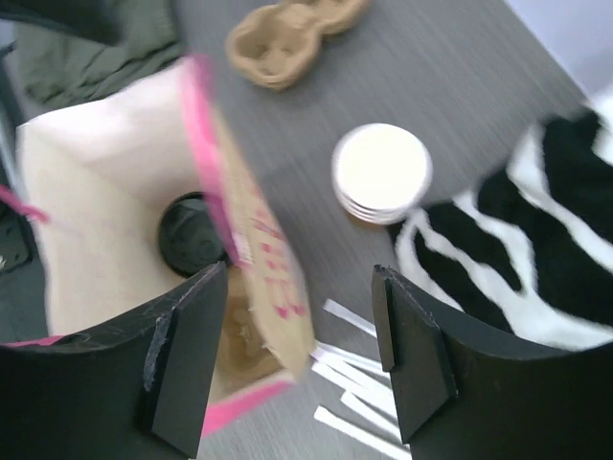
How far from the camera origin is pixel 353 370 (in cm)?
43.3

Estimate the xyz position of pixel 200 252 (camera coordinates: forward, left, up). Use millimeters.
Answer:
(363, 104, -22)

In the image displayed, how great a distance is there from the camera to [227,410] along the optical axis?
0.202 meters

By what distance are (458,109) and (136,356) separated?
529 millimetres

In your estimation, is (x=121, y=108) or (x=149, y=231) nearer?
(x=121, y=108)

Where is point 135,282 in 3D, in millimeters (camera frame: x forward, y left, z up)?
(313, 144, -44)

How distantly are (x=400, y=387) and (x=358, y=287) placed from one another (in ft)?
1.134

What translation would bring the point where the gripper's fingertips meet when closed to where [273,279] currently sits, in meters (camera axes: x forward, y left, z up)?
(0.114, 0.021, -0.017)

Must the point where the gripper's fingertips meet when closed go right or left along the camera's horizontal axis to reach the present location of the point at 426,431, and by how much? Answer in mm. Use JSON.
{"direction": "right", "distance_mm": 32}

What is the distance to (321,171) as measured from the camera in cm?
49.8

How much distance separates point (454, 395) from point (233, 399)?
0.512 ft

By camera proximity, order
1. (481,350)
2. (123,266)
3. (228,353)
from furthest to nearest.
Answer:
1. (228,353)
2. (123,266)
3. (481,350)

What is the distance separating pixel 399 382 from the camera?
0.382 ft

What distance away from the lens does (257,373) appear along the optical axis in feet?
1.300

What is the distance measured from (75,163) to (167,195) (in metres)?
0.112

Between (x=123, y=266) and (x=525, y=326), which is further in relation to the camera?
(x=525, y=326)

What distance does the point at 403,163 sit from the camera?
354 millimetres

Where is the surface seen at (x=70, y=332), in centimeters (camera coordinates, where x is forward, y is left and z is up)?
(22.1, 14.2, -6.1)

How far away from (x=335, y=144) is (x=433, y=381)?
445mm

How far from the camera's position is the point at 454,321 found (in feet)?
0.295

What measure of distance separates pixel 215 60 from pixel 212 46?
0.087 ft

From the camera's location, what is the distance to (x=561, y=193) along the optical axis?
31.2 centimetres

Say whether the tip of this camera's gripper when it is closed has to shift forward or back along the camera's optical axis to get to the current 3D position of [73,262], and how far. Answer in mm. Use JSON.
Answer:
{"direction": "forward", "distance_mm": 96}

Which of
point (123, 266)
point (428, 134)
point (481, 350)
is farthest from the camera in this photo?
point (428, 134)

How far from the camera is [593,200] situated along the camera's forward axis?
292mm

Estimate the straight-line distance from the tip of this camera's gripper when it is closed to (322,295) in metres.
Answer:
0.316

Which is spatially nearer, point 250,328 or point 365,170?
point 365,170
